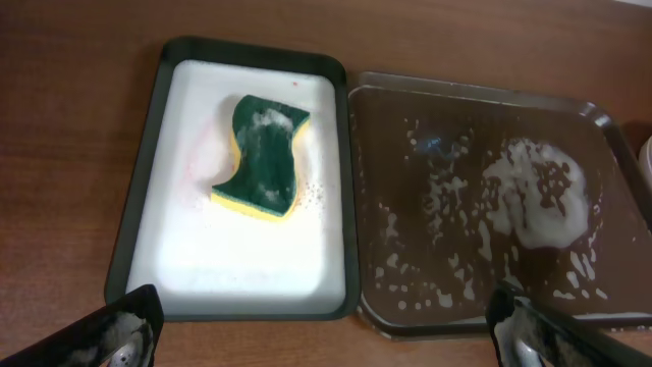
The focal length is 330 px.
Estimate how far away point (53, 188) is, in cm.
28.5
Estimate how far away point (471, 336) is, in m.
0.309
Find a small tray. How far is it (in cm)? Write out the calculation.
Pixel: (234, 268)
Endpoints: (134, 172), (352, 203)
Span in pixels = sqrt((352 - 134)^2 + (203 - 172)^2) = 220 px
Actual span ≈ 19.6 cm
Depth = focal length * actual span / span in pixels = 330 * 19.6 / 220 = 29.4 cm
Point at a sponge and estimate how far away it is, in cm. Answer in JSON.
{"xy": [257, 194], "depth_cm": 28.0}
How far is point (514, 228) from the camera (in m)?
0.372
